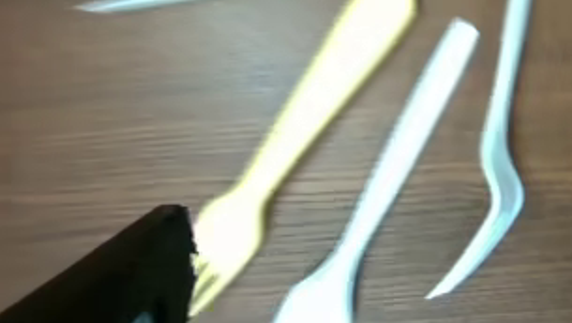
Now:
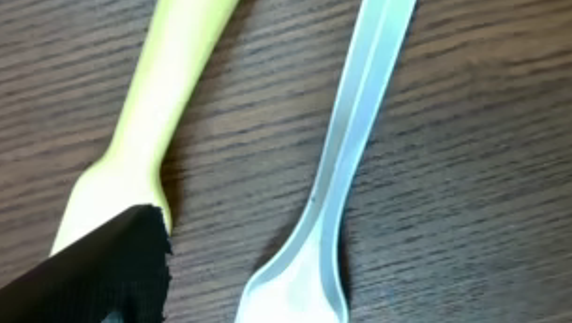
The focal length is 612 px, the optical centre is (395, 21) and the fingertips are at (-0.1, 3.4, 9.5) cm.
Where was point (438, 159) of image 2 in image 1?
[422, 235]
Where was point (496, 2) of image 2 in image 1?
[468, 149]
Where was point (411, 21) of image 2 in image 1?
[422, 148]
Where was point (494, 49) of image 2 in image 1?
[464, 175]
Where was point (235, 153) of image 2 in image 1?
[307, 206]
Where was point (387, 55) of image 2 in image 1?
[404, 165]
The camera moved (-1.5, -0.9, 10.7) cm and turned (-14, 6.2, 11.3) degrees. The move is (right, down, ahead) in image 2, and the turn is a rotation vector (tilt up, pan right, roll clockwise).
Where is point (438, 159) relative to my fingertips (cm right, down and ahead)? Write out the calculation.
Match in image 1: (422, 235)
Lens distortion: small
With the camera's turn undone = (422, 235) rotated by (14, -6.2, -11.3) degrees = (381, 76)
Shift in y = 76 - 159 = -83 px
Pixels from centre = 76 - 21 = 55 px
Depth = (focal length * move down - pixels from centre * move ahead) / shift = (612 * (-0.9) - 55 * 10.7) / (-83) = (-550.8 - 588.5) / (-83) = -1139.3 / (-83) = 13.7 cm
Right of the camera = (x - centre x) * depth / focal length = (438 - 395) * 13.7 / 612 = 1.0 cm
Down from the camera = (y - centre y) * depth / focal length = (159 - 21) * 13.7 / 612 = 3.1 cm
From the fingertips = (right, down, depth) - fingertips = (1.0, 3.1, 13.7) - (-0.1, 3.4, 9.5) = (1.1, -0.3, 4.2) cm
Would the fingertips close on that exact spot? no
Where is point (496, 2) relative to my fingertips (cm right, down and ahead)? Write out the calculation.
Match in image 1: (468, 149)
Lens distortion: small
With the camera's turn undone = (468, 149) rotated by (14, -6.2, -11.3) degrees = (409, -12)
Shift in x = 409 - 496 = -87 px
Pixels from centre = 409 - 395 = 14 px
Depth = (focal length * move right - pixels from centre * move ahead) / shift = (612 * (-1.5) - 14 * 10.7) / (-87) = (-918 - 149.8) / (-87) = -1067.8 / (-87) = 12.3 cm
Right of the camera = (x - centre x) * depth / focal length = (496 - 395) * 12.3 / 612 = 2.0 cm
Down from the camera = (y - centre y) * depth / focal length = (2 - 21) * 12.3 / 612 = -0.4 cm
From the fingertips = (right, down, depth) - fingertips = (2.0, -0.4, 12.3) - (-0.1, 3.4, 9.5) = (2.1, -3.8, 2.8) cm
Would the fingertips close on that exact spot? no
